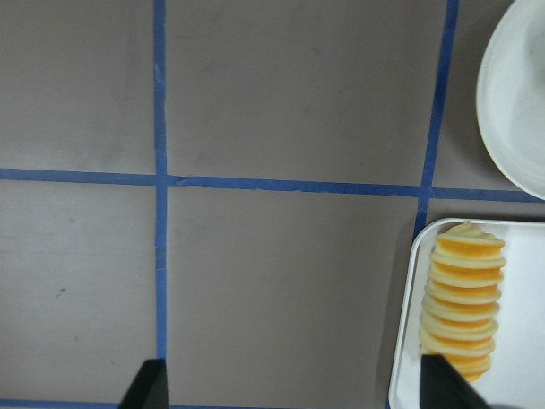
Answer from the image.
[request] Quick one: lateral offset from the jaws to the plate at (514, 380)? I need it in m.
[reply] right: 0.25 m
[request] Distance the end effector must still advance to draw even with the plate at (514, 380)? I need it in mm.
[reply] 255 mm
